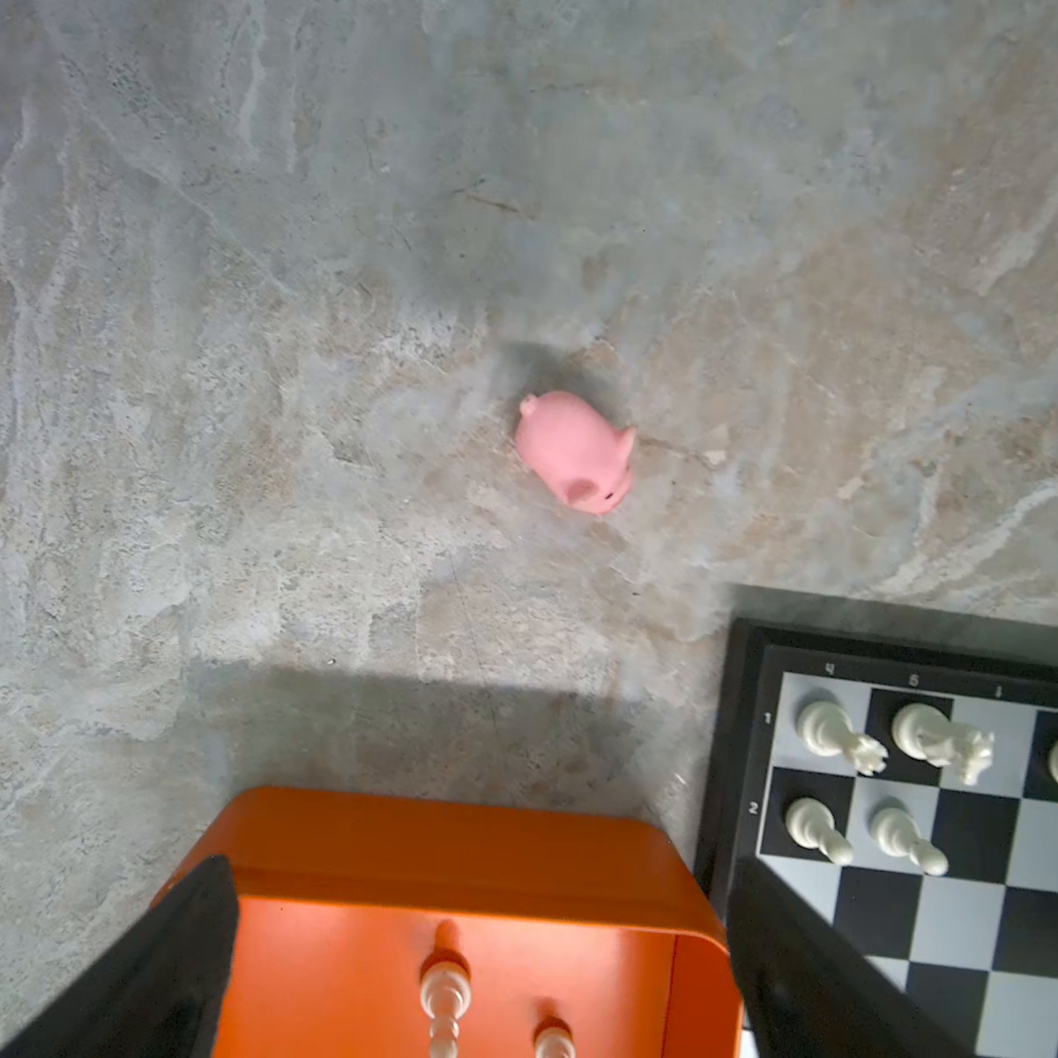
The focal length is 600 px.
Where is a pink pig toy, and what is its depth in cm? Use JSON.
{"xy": [577, 448], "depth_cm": 20.1}
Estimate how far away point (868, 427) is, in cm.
22.9
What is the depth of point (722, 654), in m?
0.23
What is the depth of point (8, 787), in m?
0.23
